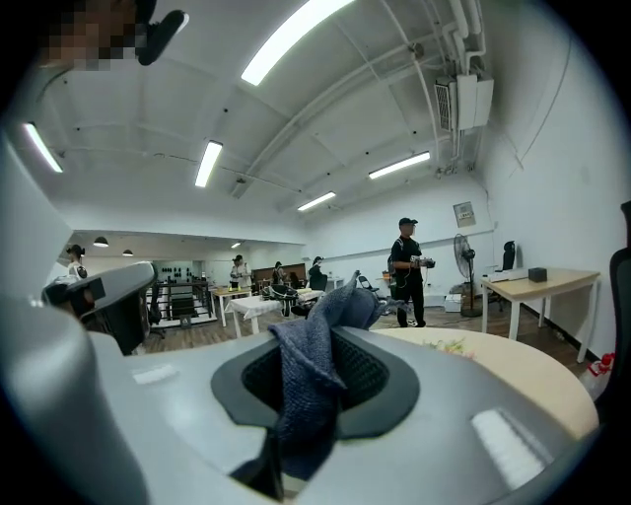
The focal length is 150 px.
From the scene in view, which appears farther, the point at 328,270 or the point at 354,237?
the point at 328,270

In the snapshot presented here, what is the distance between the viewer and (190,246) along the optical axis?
16.599 feet

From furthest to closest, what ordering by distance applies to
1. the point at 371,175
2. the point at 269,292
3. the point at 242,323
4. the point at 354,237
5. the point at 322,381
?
the point at 354,237
the point at 242,323
the point at 371,175
the point at 269,292
the point at 322,381

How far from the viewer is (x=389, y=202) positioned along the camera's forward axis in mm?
3824

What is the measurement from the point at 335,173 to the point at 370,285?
331.0 cm

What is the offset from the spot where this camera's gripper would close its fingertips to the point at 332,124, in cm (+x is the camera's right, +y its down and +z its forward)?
(29.5, -223.1, 198.0)

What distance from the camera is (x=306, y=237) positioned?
590.5cm

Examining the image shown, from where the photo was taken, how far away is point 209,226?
3300 mm

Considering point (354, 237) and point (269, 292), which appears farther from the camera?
point (354, 237)

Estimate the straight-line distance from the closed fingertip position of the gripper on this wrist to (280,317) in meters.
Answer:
3.83

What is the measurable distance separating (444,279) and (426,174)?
271.8cm

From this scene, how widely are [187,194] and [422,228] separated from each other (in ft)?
19.77

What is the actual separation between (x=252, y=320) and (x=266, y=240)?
337.0cm

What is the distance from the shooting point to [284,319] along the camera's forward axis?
10.885 feet

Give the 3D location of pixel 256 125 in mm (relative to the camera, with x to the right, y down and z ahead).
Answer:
(-1020, -2166, 2002)

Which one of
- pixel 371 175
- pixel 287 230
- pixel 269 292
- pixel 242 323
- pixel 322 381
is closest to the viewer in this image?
pixel 322 381

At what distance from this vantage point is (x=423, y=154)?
1970 millimetres

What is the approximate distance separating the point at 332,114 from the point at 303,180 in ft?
6.50

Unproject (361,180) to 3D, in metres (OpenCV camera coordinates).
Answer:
(1.260, -1.956, 3.802)

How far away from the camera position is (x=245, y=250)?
254.91 inches

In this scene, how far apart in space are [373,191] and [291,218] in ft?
9.81

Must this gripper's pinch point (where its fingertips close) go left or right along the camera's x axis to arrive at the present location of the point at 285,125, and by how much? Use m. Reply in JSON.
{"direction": "left", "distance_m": 0.492}

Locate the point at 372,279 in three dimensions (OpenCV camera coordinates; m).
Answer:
(1.716, 0.870, 4.324)

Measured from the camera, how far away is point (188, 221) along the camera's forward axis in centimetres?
290.8

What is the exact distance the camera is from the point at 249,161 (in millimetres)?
2818

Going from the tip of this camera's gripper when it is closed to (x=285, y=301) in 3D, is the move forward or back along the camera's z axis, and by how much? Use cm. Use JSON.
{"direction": "forward", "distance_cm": 163.7}

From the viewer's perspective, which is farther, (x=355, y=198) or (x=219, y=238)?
(x=355, y=198)
